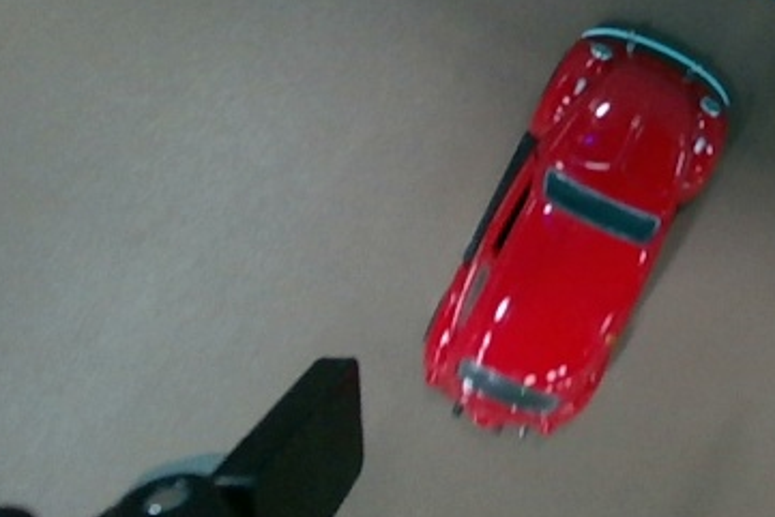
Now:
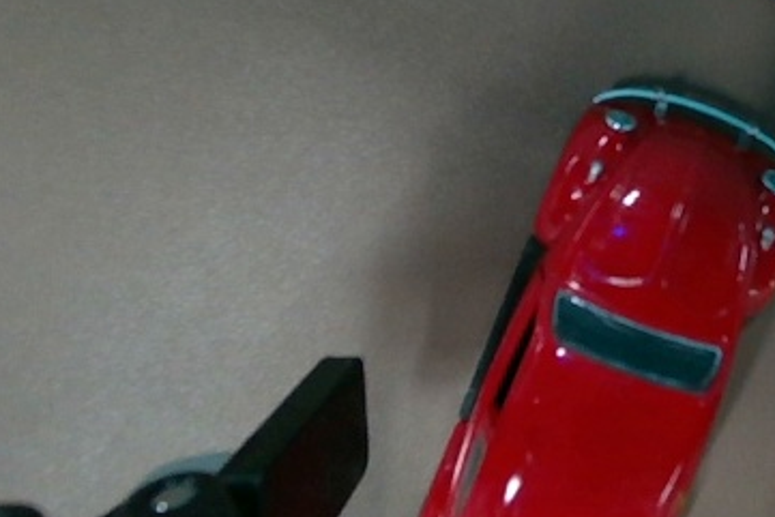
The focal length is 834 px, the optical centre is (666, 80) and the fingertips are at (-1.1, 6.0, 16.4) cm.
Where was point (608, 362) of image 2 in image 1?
[580, 218]
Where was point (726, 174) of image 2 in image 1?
[674, 98]
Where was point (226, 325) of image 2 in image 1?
[290, 180]
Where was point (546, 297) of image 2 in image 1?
[538, 173]
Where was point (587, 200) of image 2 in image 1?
[571, 107]
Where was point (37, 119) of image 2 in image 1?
[154, 12]
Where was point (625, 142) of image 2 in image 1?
[603, 67]
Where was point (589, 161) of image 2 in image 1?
[575, 79]
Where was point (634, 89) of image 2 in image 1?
[612, 29]
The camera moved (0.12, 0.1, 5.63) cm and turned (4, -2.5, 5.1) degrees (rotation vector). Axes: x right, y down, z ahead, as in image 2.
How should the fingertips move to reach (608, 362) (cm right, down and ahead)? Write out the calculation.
In image 1: (580, 218)
Lens distortion: small
Without the rotation = (580, 218) rotated by (-4, 2.5, -5.1) degrees = (631, 284)
Parallax in y = 284 - 362 = -78 px
Pixels from centre = 284 - 80 = 204 px
Depth = (focal length * move down - pixels from centre * move ahead) / parallax = (834 * 0.1 - 204 * 5.63) / (-78) = (83.4 - 1148.52) / (-78) = -1065.12 / (-78) = 13.7 cm
Right of the camera = (x - centre x) * depth / focal length = (608 - 666) * 13.7 / 834 = -1.0 cm
Down from the camera = (y - centre y) * depth / focal length = (362 - 80) * 13.7 / 834 = 4.6 cm
From the fingertips = (right, down, depth) - fingertips = (-1.0, 4.6, 13.7) - (-1.1, 6.0, 16.4) = (0.1, -1.4, -2.7) cm
If I closed now, would that point be between the fingertips? maybe
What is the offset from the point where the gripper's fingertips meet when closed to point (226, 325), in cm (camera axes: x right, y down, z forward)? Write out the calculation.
In image 1: (290, 180)
Lens distortion: small
Without the rotation = (290, 180) rotated by (-4, 2.5, -5.1) degrees = (341, 269)
Parallax in x = 341 - 226 = 115 px
Pixels from centre = 341 - 666 = -325 px
Depth = (focal length * move right - pixels from centre * move ahead) / parallax = (834 * 0.12 - (-325) * 5.63) / 115 = (100.08 - (-1829.75)) / 115 = 1929.83 / 115 = 16.8 cm
Right of the camera ≈ -9.0 cm
Down from the camera ≈ 5.0 cm
From the fingertips = (right, down, depth) - fingertips = (-9.0, 5.0, 16.8) - (-1.1, 6.0, 16.4) = (-7.9, -1.0, 0.4) cm
If I closed now, would that point be between the fingertips? no
